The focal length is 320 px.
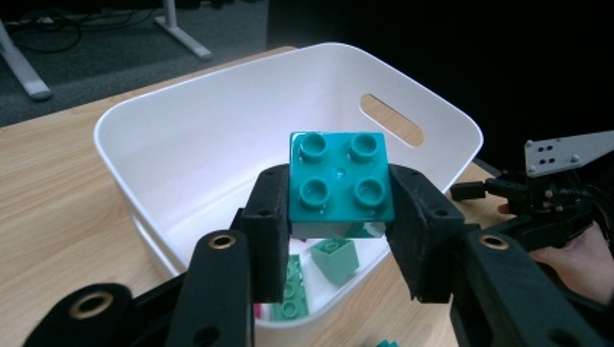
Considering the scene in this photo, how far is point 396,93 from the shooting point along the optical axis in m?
0.317

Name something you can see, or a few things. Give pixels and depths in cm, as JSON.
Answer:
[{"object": "teal four-stud brick", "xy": [341, 185], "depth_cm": 9.8}, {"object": "white tub", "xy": [180, 136], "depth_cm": 25.4}]

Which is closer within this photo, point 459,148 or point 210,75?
point 210,75

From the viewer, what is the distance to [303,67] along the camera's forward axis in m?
0.316

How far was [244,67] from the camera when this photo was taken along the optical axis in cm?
26.1

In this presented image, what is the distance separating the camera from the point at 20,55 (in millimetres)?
1341

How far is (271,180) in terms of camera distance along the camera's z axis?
3.57 inches

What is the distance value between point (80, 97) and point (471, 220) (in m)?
1.529

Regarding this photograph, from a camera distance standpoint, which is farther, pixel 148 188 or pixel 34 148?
pixel 34 148

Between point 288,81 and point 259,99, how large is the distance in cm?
3.7

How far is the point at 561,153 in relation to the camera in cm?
29.4

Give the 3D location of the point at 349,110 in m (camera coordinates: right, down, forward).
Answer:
(0.049, -0.074, 0.365)

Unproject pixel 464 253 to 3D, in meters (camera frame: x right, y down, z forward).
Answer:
(0.034, 0.017, 0.068)

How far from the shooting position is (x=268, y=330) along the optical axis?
133mm

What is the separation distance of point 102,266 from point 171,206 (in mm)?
76

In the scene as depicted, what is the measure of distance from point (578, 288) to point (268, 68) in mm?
386

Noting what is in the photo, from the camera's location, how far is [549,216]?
311mm

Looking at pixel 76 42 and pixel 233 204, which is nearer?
pixel 233 204
